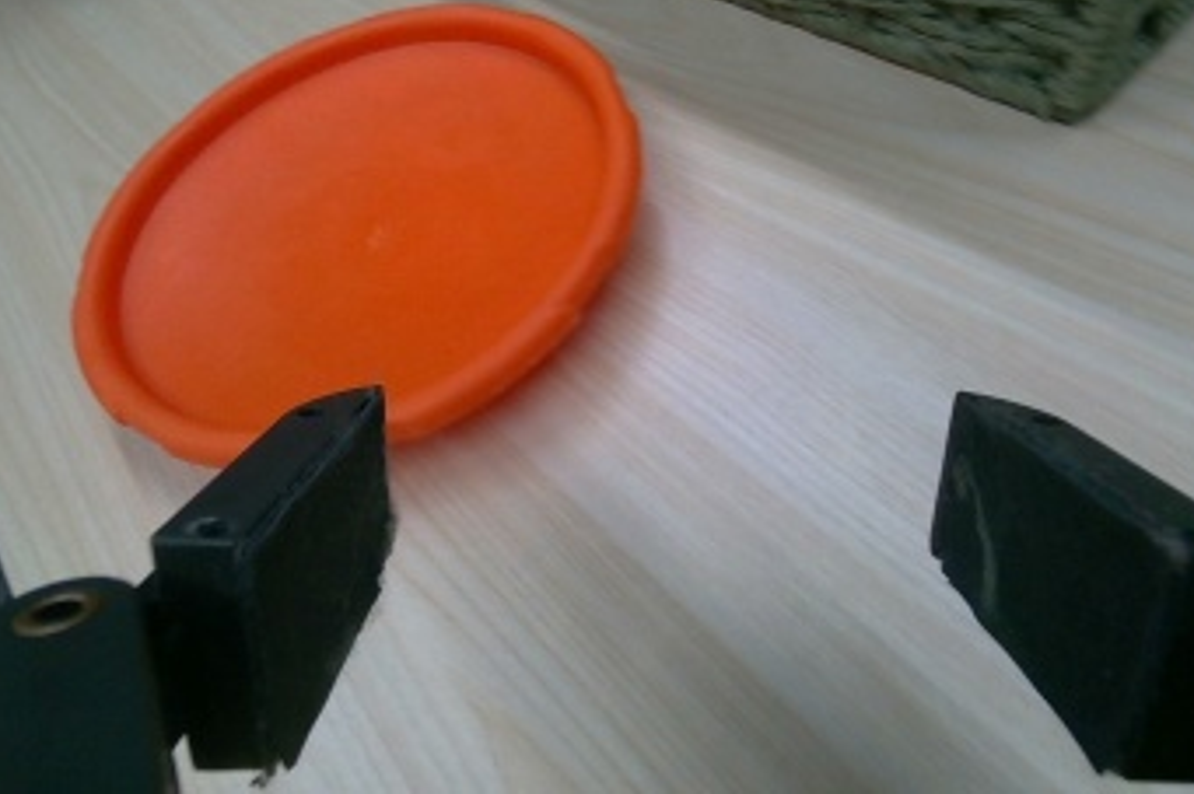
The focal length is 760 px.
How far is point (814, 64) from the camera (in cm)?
20.5
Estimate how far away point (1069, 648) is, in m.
0.07
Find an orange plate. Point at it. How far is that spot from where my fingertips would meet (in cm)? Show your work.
Where the fingertips would meet: at (647, 418), depth ≈ 11.2 cm
Orange plate: at (362, 229), depth ≈ 20.9 cm
Forward = object depth - fingertip depth = 20.9 - 11.2 = 9.7 cm
Right of the fingertips ≈ -7.1 cm
Down from the fingertips ≈ -4.7 cm
Straight-line distance = √(forward² + right² + down²) = √(9.7² + (-7.1)² + (-4.7)²) = 12.9 cm
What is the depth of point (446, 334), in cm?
18.3
